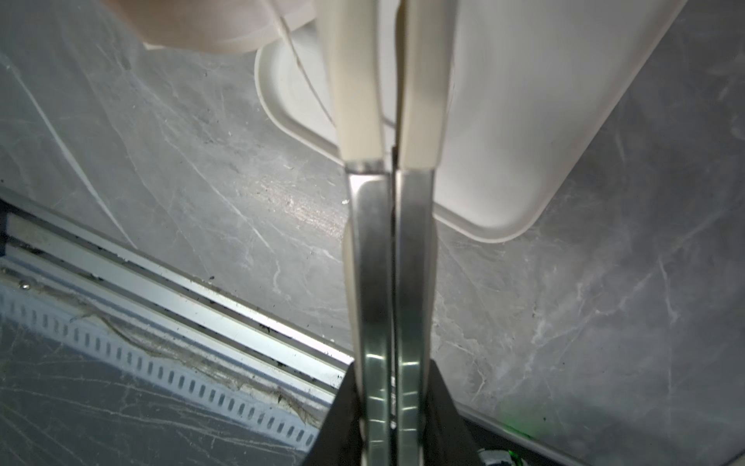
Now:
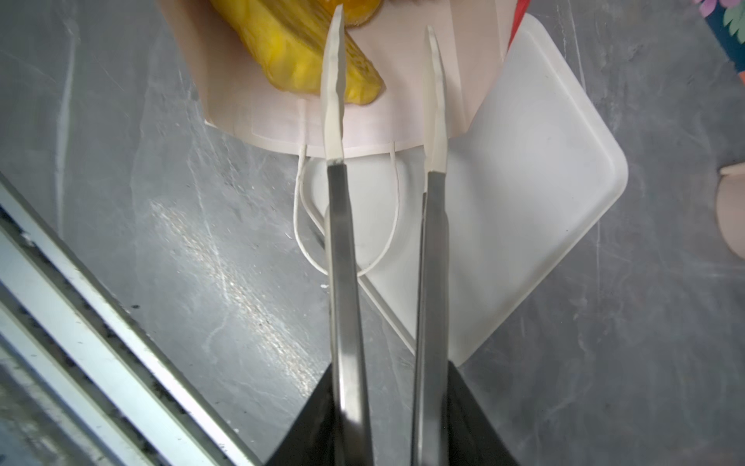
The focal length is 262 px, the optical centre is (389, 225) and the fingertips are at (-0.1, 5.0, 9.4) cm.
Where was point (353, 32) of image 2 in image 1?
out of view
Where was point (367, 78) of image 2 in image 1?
out of view
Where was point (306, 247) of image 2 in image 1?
[309, 172]
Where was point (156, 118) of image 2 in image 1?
[117, 110]
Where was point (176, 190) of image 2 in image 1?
[175, 170]
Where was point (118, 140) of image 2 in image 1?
[110, 150]
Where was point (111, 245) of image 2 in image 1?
[167, 239]
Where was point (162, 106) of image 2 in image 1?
[112, 95]
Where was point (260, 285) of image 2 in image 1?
[288, 226]
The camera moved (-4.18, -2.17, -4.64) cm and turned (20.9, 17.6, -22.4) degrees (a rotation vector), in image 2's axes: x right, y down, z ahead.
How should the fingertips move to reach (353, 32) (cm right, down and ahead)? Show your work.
In image 1: out of view, so can't triangulate
Depth by eye ≈ 24.1 cm
Right of the camera ≈ -3.4 cm
Down from the camera ≈ -16.7 cm
From the fingertips = (right, down, depth) − fingertips = (-3.4, -16.7, 24.1) − (-0.1, 5.0, 9.4) = (-3.3, -21.7, 14.7) cm
Is that point where the fingertips would close? no
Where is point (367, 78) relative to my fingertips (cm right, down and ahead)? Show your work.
In image 1: out of view, so can't triangulate
Depth by eye ≈ 21.7 cm
Right of the camera ≈ -1.9 cm
Down from the camera ≈ -11.4 cm
From the fingertips = (right, down, depth) − fingertips = (-1.9, -11.4, 21.7) − (-0.1, 5.0, 9.4) = (-1.8, -16.4, 12.3) cm
Is that point where the fingertips would close? no
